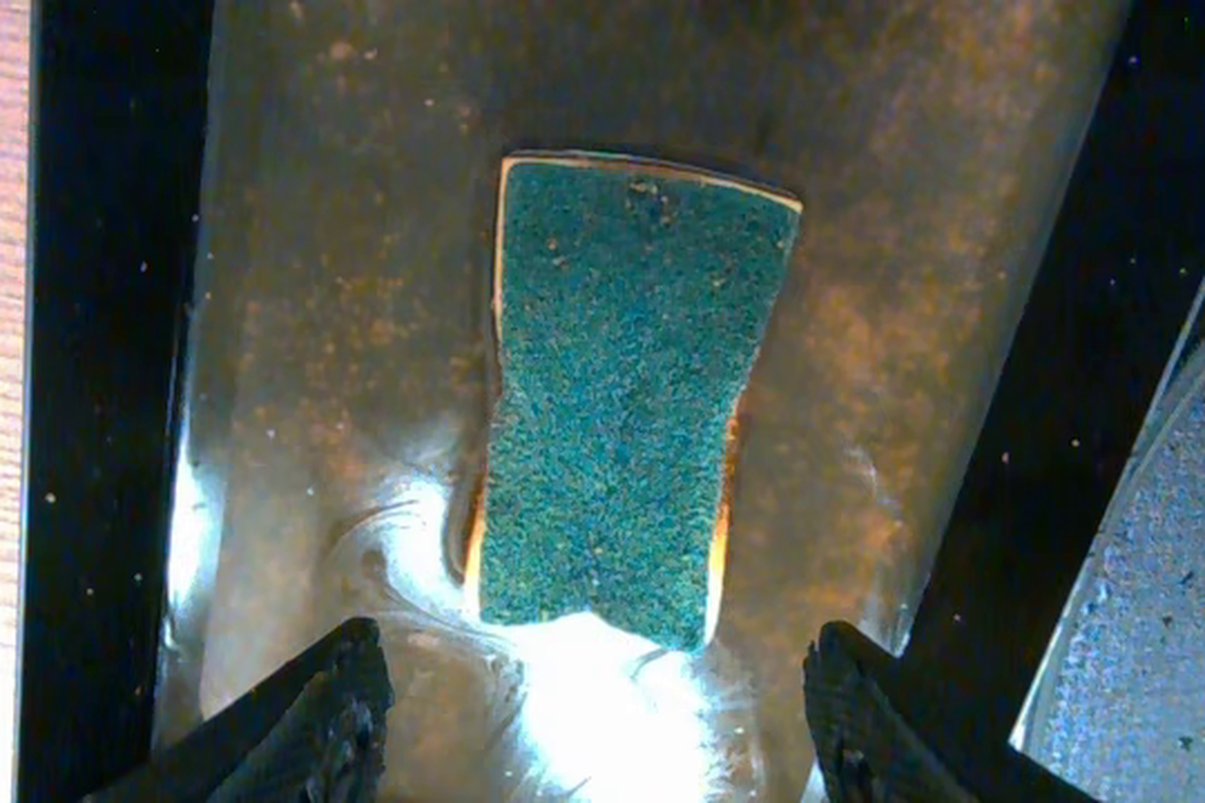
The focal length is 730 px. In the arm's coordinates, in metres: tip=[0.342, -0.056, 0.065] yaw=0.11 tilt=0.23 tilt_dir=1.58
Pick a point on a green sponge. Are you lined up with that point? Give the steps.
Green sponge: pixel (614, 389)
Going straight down, the gripper lands at: (587, 530)
Offset right in the image ≈ 0.005 m
Offset up in the image ≈ 0.028 m
Image right, in the arm's axes = (cos(yaw), sin(yaw)) = (cos(0.11), sin(0.11)) = (0.994, 0.110)
Image up, in the arm's axes = (-sin(yaw), cos(yaw)) = (-0.110, 0.994)
Move = offset right × image right + offset up × image up = 0.005 × (0.994, 0.110) + 0.028 × (-0.110, 0.994) = (0.002, 0.028) m
New position = tip + move = (0.342, -0.056) + (0.002, 0.028) = (0.344, -0.028) m
Length of the move = √(0.002² + 0.028²) = 0.028 m
Lined up (within 0.02 m)? 0.028 ≥ 0.02, so no
